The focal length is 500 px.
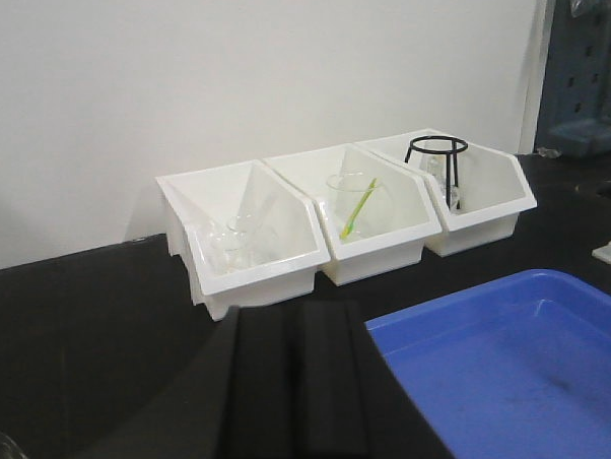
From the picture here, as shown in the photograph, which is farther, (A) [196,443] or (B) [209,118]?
(B) [209,118]

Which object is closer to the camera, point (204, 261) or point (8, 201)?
point (204, 261)

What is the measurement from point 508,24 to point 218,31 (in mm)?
555

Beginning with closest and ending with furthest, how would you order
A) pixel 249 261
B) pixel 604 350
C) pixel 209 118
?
pixel 604 350, pixel 249 261, pixel 209 118

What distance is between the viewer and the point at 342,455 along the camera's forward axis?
7.1cm

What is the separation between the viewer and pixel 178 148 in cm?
74.0

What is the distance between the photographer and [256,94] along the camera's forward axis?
2.499ft

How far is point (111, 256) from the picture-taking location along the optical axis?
2.332ft

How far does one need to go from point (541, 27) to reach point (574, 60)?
0.103 m

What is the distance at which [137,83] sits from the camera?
0.680 meters

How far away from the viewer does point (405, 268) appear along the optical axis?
0.664 metres

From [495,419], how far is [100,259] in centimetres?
53.6

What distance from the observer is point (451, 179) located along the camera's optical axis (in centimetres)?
77.2

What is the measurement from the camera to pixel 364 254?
0.602m

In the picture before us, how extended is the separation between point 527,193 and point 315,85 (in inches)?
14.04

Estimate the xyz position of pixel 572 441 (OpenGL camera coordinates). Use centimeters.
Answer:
(21.8, -17.2, -42.3)

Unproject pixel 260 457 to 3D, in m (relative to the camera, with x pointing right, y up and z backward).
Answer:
(-0.006, -0.033, -0.073)

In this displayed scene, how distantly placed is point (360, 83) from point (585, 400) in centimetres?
56.8

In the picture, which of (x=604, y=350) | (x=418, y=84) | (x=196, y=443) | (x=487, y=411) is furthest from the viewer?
(x=418, y=84)

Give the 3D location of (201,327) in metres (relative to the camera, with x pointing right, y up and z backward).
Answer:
(-0.117, -0.110, -0.565)

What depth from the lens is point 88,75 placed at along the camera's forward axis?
2.133 ft

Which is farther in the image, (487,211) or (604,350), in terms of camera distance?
(487,211)

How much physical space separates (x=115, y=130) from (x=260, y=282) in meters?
0.320
